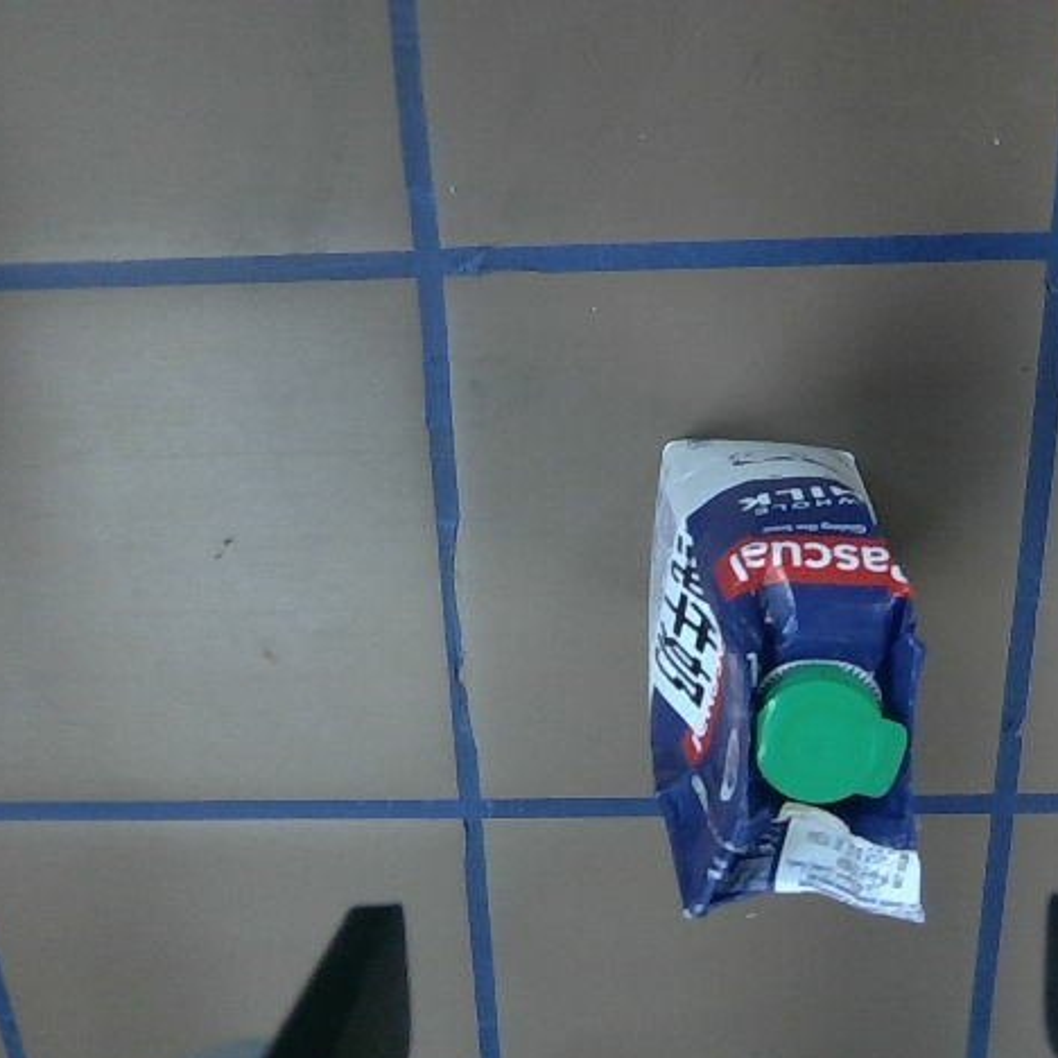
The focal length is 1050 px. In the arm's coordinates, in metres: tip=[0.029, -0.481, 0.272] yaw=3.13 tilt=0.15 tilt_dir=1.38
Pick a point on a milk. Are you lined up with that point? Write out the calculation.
Milk: at (787, 679)
Going straight down, the gripper lands at: (697, 606)
Gap right in the image ~ 0.020 m
Gap up in the image ~ 0.002 m
Image right, in the arm's axes = (cos(yaw), sin(yaw)) = (cos(3.13), sin(3.13)) = (-1.000, 0.012)
Image up, in the arm's axes = (-sin(yaw), cos(yaw)) = (-0.012, -1.000)
Move = gap right * image right + gap up * image up = 0.020 * (-1.000, 0.012) + 0.002 * (-0.012, -1.000) = (-0.020, -0.002) m
Goal = tip + move = (0.029, -0.481) + (-0.020, -0.002) = (0.009, -0.483) m
Distance to move = sqrt((-0.020)**2 + (-0.002)**2) = 0.02010 m
Lined up (within 0.02 m)? 0.02010 >= 0.02, so no
